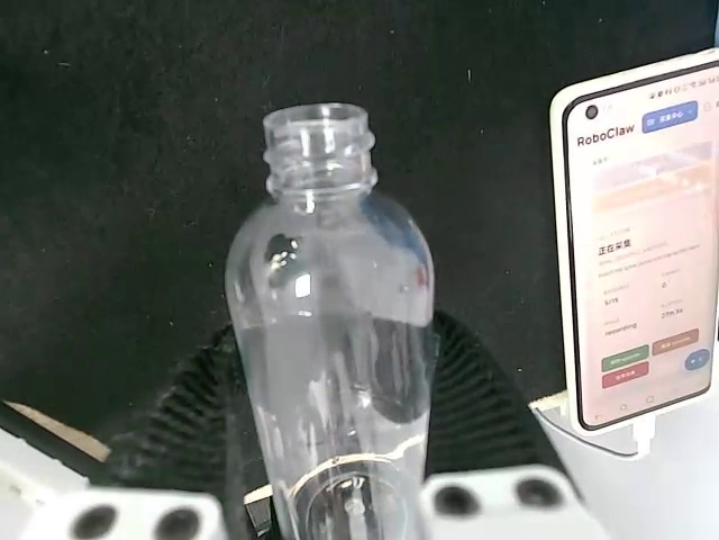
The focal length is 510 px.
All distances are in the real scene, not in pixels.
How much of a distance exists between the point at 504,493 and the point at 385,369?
4.2 centimetres

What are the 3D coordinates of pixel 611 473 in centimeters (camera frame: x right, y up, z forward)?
(14.6, -11.7, 28.9)

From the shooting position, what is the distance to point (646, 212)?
0.207 metres

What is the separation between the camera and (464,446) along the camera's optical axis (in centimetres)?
9.0

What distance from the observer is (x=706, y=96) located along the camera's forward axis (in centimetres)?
19.4

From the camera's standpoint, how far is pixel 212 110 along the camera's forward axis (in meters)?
0.169

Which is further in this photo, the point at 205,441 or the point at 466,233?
the point at 466,233

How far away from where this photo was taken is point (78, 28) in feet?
0.506

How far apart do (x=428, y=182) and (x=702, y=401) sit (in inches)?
8.23

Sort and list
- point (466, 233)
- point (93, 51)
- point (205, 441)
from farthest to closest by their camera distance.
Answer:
point (466, 233)
point (93, 51)
point (205, 441)

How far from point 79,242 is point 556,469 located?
0.533ft

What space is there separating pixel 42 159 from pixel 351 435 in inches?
5.21

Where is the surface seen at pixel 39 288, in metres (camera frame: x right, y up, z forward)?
(-0.109, -0.008, 0.179)

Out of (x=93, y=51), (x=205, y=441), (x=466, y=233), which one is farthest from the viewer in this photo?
(x=466, y=233)

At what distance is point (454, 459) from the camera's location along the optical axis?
8.7 cm

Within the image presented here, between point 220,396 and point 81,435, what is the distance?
13.1 cm

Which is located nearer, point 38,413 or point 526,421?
point 526,421

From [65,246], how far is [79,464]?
0.289 feet

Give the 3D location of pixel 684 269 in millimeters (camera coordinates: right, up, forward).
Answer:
(142, -2, 220)

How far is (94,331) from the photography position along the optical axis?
0.188m

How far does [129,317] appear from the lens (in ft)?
0.618

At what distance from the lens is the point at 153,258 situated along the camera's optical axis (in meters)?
0.182
